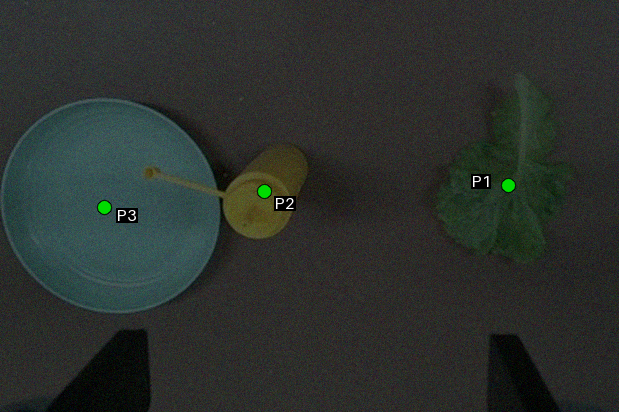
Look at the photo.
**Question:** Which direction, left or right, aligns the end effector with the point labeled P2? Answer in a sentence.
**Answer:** The side of the gripper that the point labeled P2 is on is the left.

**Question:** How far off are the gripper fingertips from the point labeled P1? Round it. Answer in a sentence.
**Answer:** The point labeled P1 lies roughly 0.38 m from the fingertips.

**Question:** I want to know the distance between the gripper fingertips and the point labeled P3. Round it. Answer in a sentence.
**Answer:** The distance from the fingertips to the point labeled P3 is 0.44 m.

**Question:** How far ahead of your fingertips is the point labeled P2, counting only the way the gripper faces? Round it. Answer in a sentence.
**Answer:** Measured along the approach axis, the fingertips are short of the point labeled P2 by 0.23 m.

